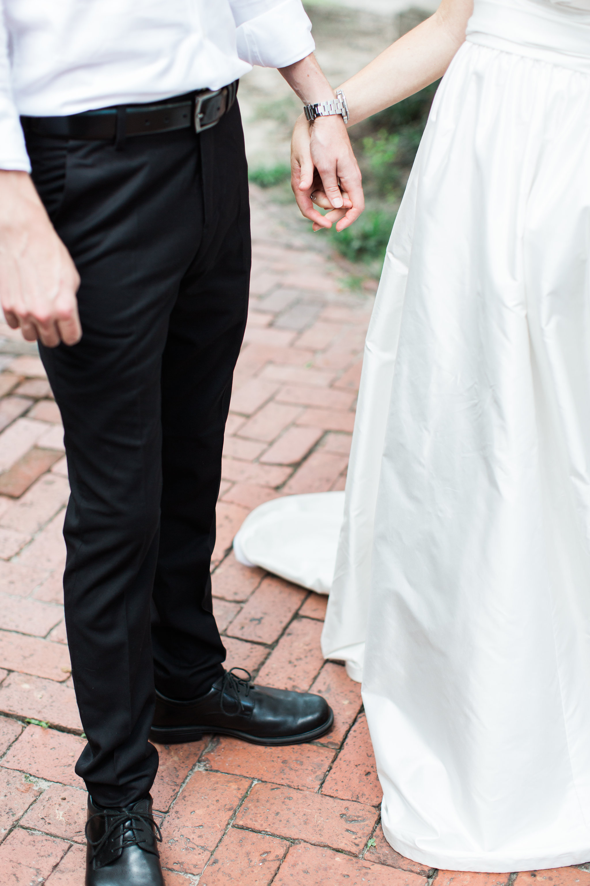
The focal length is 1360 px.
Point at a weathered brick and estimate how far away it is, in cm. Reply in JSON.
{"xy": [308, 816], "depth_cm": 210.7}
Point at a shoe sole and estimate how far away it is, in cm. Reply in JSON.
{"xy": [236, 734], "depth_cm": 224.8}
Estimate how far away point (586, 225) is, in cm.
187.0
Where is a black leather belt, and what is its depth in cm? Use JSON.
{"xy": [139, 117], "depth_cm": 171.2}
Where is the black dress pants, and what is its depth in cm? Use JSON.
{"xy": [144, 417], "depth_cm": 182.1}
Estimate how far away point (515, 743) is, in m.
1.996
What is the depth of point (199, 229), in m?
1.817
